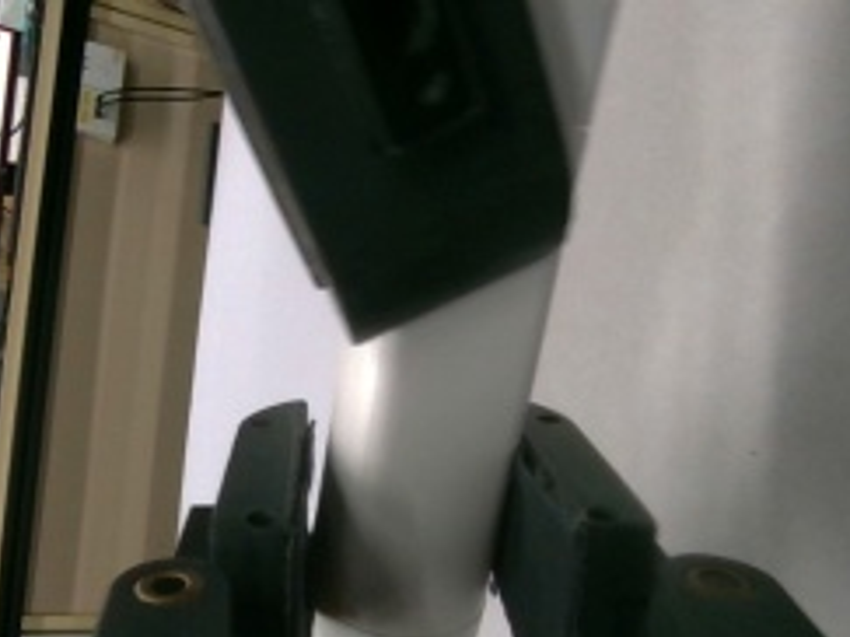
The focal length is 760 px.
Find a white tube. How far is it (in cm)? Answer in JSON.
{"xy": [438, 379], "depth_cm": 7.9}
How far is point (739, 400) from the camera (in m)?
0.115
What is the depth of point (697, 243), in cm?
12.5
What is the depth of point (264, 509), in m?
0.080
